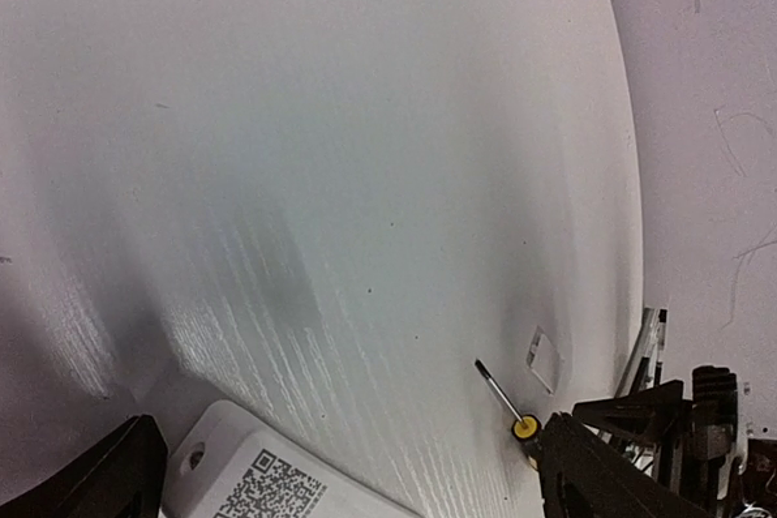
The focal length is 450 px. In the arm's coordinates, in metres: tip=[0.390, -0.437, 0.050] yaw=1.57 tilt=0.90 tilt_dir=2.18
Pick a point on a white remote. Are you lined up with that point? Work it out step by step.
White remote: pixel (241, 483)
Going straight down, the gripper lands at: (259, 407)
Gap right in the image ≈ -0.019 m
Gap up in the image ≈ -0.008 m
Image right, in the arm's axes = (cos(yaw), sin(yaw)) = (cos(1.57), sin(1.57)) = (0.001, 1.000)
Image up, in the arm's axes = (-sin(yaw), cos(yaw)) = (-1.000, 0.001)
Move = gap right · image right + gap up · image up = -0.019 · (0.001, 1.000) + (-0.008) · (-1.000, 0.001) = (0.008, -0.019) m
Goal = tip + move = (0.390, -0.437) + (0.008, -0.019) = (0.398, -0.456) m
Length of the move = √(0.008² + (-0.019)²) = 0.021 m
Lined up (within 0.02 m)? 0.021 ≥ 0.02, so no
